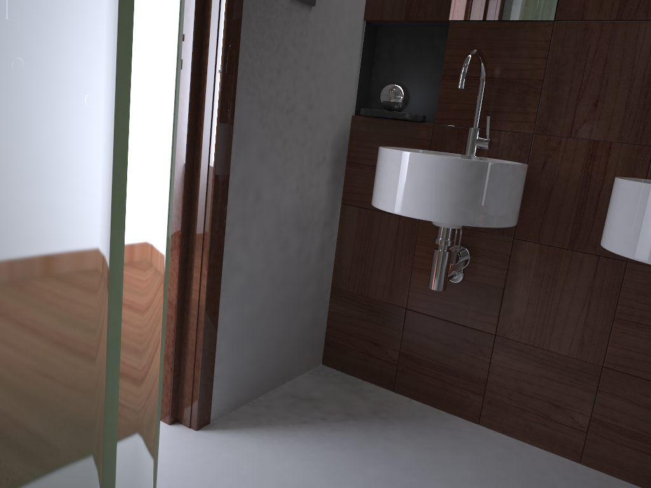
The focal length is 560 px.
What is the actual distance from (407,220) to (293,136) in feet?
1.61

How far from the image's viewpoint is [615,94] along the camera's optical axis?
154cm

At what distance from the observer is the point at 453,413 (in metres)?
1.91

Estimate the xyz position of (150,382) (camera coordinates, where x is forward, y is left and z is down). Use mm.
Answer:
(422, 131, 104)

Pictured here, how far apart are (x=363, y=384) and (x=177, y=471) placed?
0.81 metres

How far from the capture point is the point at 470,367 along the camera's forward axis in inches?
73.2

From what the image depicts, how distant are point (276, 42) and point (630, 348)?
4.32ft

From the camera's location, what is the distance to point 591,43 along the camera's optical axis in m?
1.56

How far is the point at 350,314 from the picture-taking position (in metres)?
2.09

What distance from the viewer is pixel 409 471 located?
157cm

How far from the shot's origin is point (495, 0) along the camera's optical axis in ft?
5.51

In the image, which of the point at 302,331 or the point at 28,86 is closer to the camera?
the point at 28,86

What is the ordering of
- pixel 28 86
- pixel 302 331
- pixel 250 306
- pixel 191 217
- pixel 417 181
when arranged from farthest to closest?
pixel 302 331 > pixel 250 306 > pixel 191 217 > pixel 417 181 > pixel 28 86

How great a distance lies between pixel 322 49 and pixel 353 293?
858 millimetres

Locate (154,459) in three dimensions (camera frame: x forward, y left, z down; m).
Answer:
(0.44, 0.13, 0.17)

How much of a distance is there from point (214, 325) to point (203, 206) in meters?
0.35

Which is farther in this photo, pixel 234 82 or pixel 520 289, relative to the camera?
pixel 520 289

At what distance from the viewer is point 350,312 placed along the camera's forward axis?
2.09 meters

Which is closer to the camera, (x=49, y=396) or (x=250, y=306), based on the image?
(x=49, y=396)

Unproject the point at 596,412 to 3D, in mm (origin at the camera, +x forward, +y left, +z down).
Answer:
(1661, -797, 495)

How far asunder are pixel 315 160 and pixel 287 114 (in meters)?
0.22

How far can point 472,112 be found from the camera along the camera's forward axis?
5.78 feet

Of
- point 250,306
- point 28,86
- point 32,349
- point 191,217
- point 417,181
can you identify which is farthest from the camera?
point 250,306
